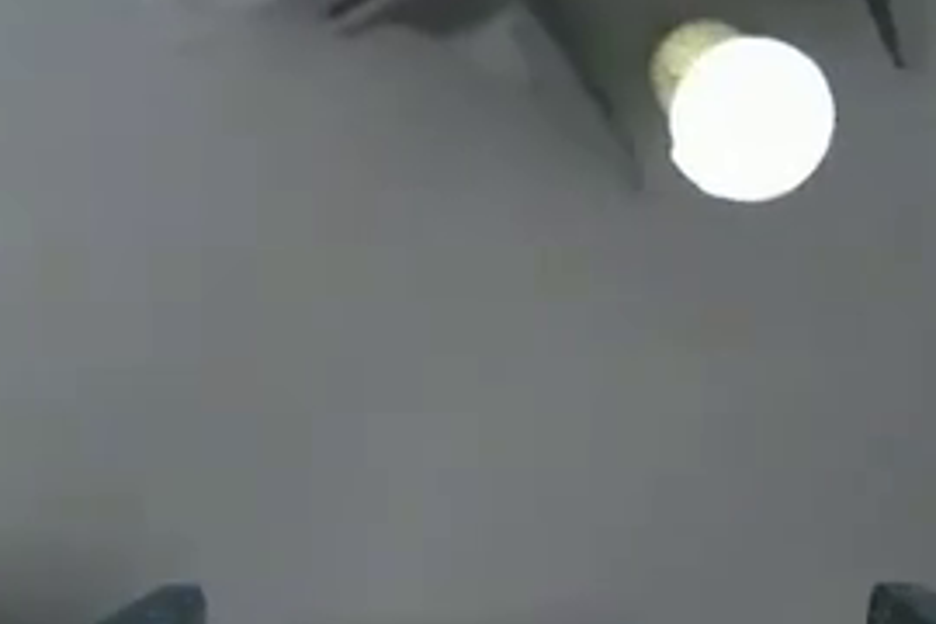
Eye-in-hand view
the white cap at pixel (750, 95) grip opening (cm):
2.7
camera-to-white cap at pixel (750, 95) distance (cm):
18.8
